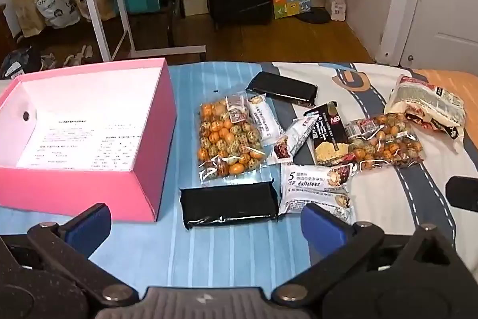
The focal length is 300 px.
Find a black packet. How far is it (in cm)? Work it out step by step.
Position in the image: (246, 202)
Opposite edges: (182, 209), (277, 200)
Size in pixels = √((277 − 182)² + (209 − 200)²) = 95 px
Real size ≈ 12.0 cm
Distance from the camera = focal length × real size ÷ size in pixels = 300 × 12.0 ÷ 95 = 37.9 cm
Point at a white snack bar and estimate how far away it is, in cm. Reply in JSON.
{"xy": [284, 151], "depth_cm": 39.7}
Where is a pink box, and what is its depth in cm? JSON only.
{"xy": [67, 141], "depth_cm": 48.3}
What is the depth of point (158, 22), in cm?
168.0
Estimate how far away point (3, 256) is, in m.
0.063
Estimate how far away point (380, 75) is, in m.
0.545
